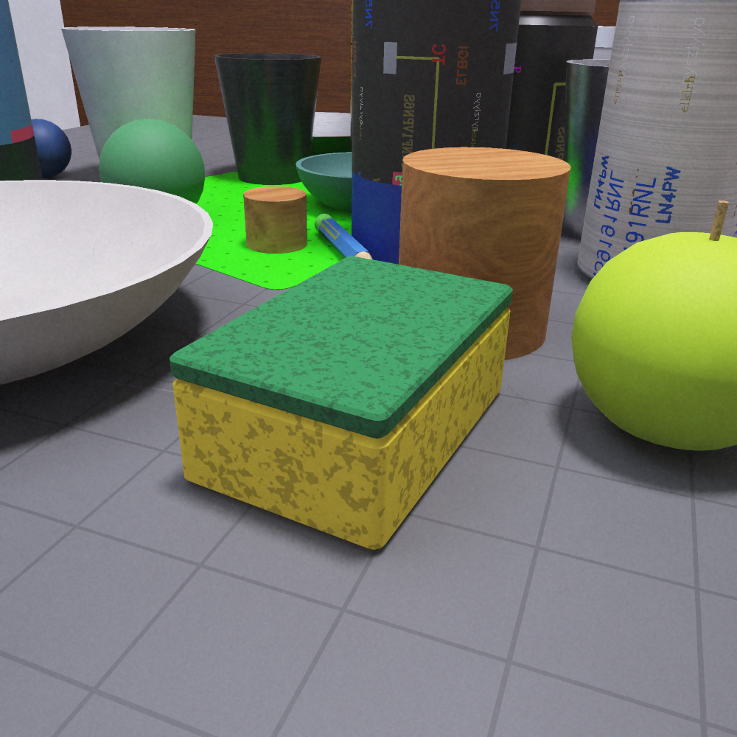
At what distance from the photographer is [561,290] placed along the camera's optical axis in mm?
318

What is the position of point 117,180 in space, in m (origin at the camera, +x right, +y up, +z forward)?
(-0.132, 0.099, 0.367)

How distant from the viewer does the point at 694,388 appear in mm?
173

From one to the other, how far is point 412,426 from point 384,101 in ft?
0.66

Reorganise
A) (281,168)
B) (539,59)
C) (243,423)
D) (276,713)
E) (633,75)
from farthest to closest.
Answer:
(281,168), (539,59), (633,75), (243,423), (276,713)

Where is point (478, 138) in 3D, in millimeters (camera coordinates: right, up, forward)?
(50, 104, 315)

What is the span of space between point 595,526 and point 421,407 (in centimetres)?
5.3

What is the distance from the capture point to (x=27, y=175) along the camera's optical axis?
41.7 centimetres

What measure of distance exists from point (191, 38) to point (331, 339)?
36.5 centimetres

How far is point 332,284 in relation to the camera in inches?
8.37

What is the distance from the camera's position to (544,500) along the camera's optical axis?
0.594 feet

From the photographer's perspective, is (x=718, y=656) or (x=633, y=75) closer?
(x=718, y=656)

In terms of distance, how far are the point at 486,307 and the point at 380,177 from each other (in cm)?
14.9

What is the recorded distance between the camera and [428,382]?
0.16 meters

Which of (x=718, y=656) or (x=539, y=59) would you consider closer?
(x=718, y=656)

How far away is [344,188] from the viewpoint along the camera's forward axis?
40.3cm

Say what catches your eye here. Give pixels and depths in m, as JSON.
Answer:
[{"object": "cup", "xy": [133, 76], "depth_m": 0.438}, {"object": "sponge", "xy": [342, 393], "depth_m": 0.152}]

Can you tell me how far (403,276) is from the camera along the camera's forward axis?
0.723ft
